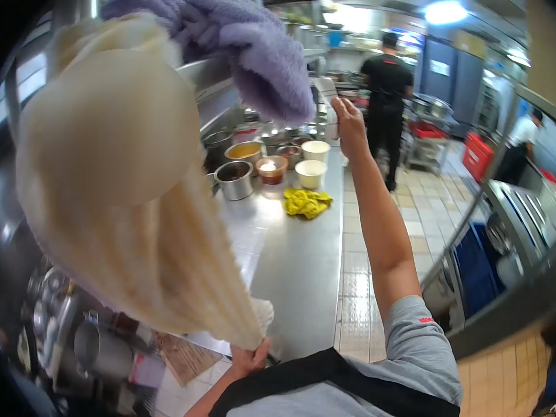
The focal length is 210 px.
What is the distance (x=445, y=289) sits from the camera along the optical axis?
0.814 metres

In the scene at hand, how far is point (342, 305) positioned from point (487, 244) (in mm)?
1044

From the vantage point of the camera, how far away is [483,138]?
1792mm

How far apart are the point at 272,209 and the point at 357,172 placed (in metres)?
0.586

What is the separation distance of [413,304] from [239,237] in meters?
0.689

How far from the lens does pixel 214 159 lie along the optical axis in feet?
5.085

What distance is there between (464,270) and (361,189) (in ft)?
2.815

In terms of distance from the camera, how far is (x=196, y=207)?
9.5 centimetres

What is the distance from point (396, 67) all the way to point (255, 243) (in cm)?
176.7

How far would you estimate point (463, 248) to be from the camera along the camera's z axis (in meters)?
0.737

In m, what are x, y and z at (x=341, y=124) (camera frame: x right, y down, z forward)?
(0.109, -0.149, 0.346)

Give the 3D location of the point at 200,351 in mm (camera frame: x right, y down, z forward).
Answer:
(-596, 1017, 1215)

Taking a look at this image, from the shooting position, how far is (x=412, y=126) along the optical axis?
2.118 m

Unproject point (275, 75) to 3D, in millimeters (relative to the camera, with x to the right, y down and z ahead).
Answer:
(-3, -68, 94)

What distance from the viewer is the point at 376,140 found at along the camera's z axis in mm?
1839

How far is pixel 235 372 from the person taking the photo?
0.291m

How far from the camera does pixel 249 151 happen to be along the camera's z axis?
1107mm
